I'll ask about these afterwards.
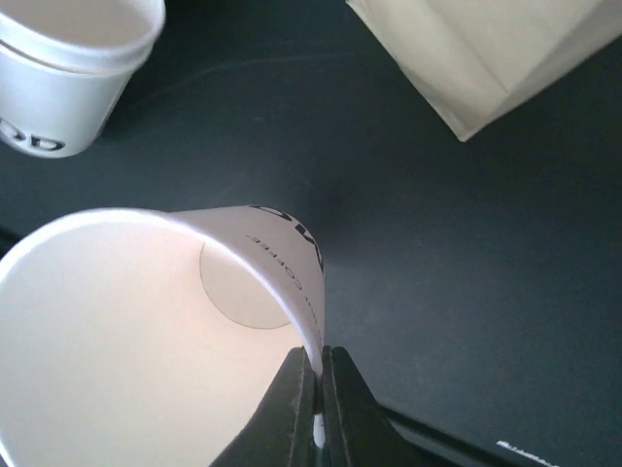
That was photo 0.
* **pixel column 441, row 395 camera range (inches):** 9
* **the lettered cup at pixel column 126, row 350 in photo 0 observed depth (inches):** 5
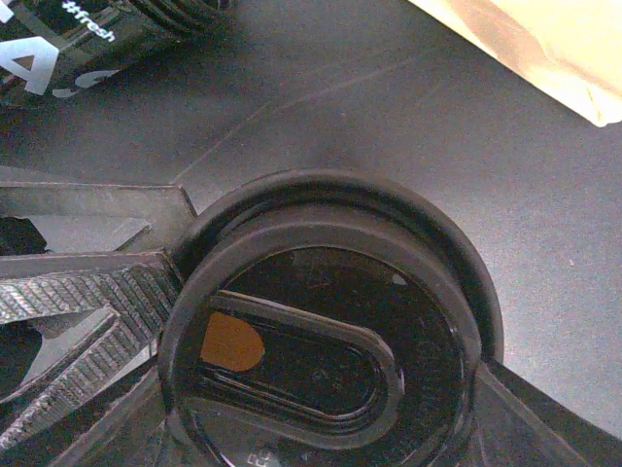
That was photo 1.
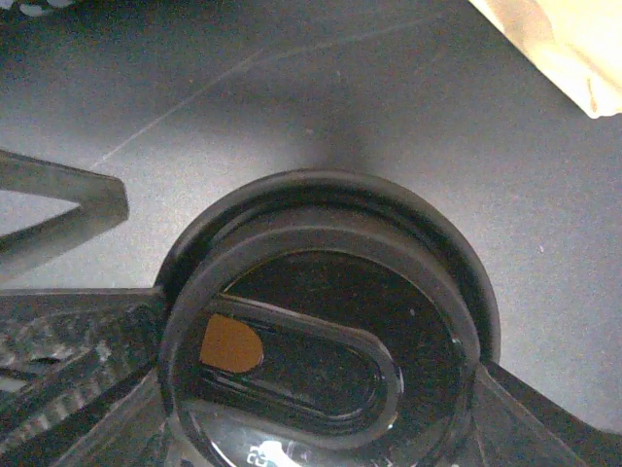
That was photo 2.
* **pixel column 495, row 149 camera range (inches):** 7
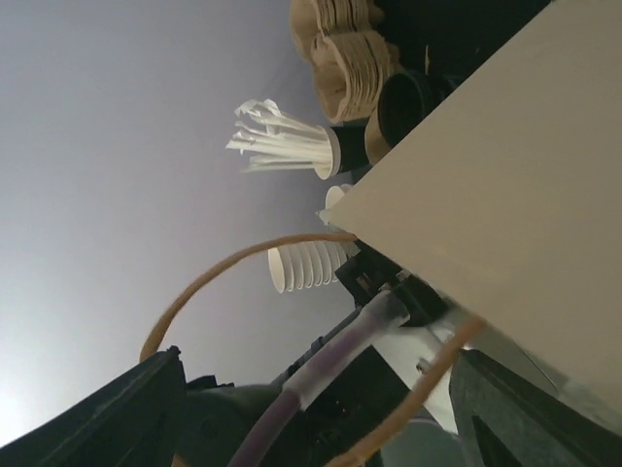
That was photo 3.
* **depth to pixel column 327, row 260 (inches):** 26
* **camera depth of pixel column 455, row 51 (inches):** 18
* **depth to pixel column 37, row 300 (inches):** 27
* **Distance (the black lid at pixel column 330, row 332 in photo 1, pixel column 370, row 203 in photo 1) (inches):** 1
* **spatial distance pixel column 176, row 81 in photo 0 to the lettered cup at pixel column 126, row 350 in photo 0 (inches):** 8
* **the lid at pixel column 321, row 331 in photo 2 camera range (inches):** 3
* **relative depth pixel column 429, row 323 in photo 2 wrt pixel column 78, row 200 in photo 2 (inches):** -2
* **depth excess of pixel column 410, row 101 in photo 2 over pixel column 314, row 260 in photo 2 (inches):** 4
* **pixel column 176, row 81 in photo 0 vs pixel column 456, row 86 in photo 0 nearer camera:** pixel column 456, row 86 in photo 0
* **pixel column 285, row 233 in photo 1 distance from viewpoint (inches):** 3
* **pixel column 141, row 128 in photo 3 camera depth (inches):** 29
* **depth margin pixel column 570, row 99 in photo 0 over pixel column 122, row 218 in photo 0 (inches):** 5
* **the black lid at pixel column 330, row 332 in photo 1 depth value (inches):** 3
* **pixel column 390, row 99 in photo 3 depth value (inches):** 18
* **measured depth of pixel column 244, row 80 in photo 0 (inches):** 10
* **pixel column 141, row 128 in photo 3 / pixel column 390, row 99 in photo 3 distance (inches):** 20
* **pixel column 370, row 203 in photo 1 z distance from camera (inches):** 3
